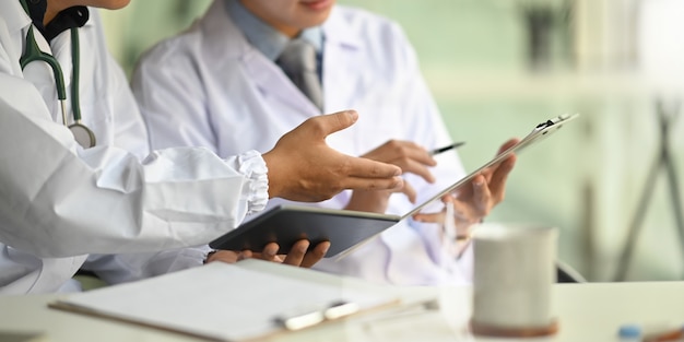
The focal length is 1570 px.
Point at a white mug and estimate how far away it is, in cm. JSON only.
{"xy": [514, 280], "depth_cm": 134.6}
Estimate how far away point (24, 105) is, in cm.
168.4
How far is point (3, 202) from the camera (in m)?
1.667
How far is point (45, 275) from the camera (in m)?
1.887
